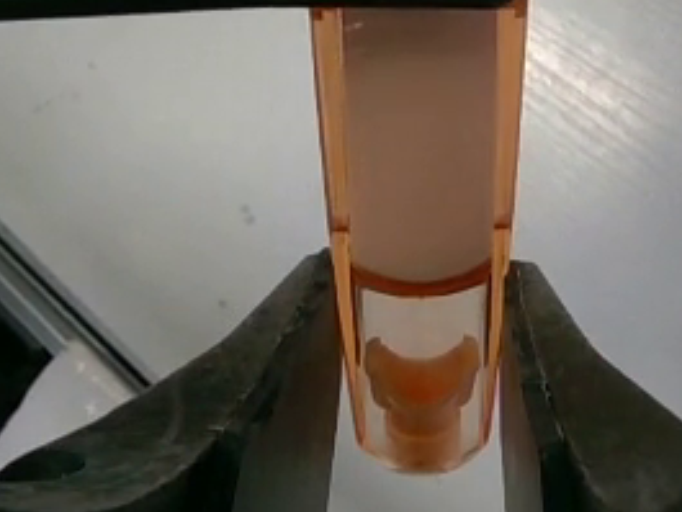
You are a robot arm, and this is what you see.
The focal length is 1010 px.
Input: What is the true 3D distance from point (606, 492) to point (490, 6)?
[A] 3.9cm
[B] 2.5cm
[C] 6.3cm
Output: C
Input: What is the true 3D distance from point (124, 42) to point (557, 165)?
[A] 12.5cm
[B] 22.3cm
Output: B
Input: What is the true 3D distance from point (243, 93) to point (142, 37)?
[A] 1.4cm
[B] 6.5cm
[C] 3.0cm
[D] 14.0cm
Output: B
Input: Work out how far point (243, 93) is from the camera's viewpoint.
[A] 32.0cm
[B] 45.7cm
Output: B
